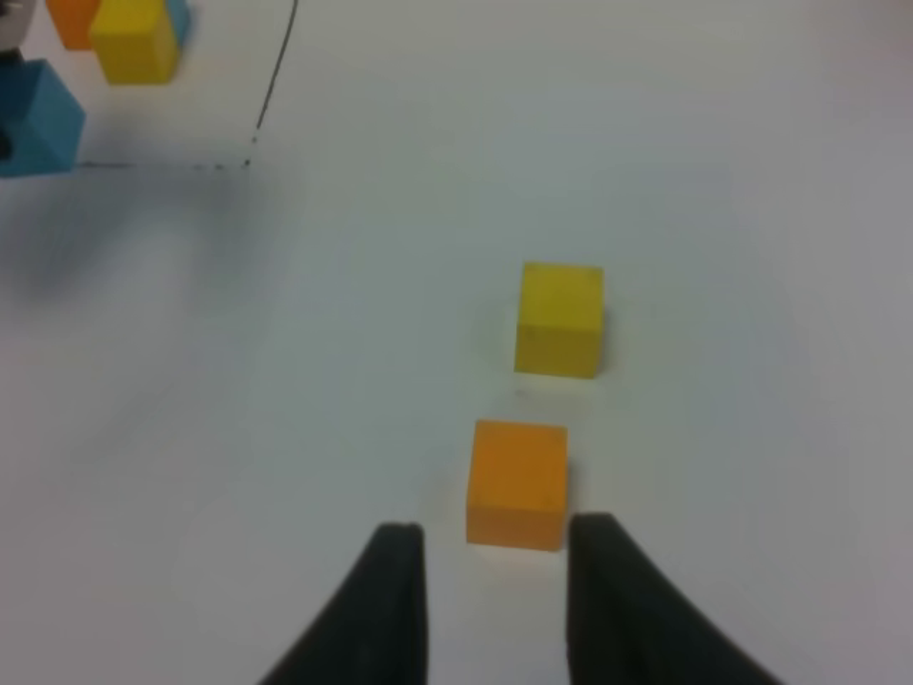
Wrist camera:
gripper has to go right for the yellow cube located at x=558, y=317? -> yes
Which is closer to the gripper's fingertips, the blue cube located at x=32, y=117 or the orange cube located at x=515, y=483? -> the orange cube
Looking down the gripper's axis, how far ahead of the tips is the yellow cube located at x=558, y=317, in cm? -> roughly 28.5 cm
